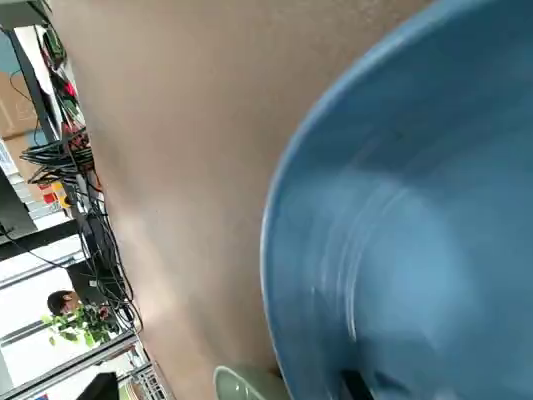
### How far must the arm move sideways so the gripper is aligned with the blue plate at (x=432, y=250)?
5.8 centimetres right

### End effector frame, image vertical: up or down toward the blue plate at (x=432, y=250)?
up

